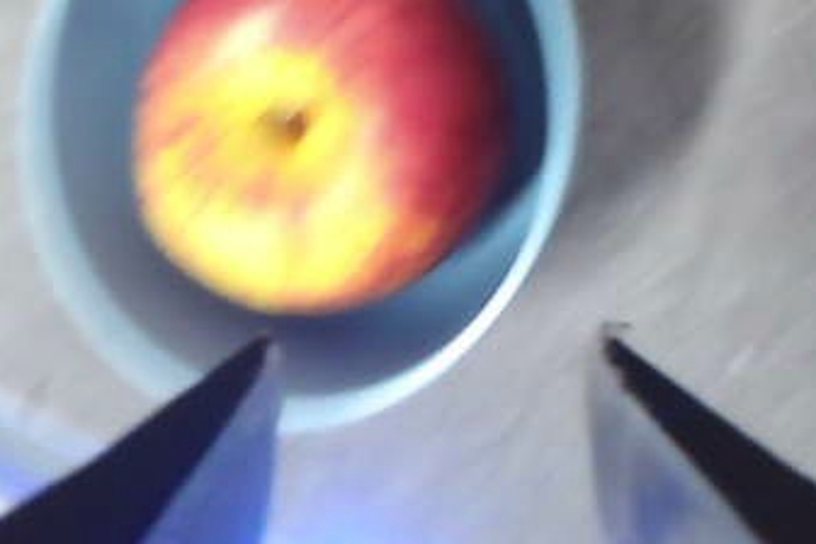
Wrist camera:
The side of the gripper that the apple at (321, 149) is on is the left.
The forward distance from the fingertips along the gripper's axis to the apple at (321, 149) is 7.0 cm.
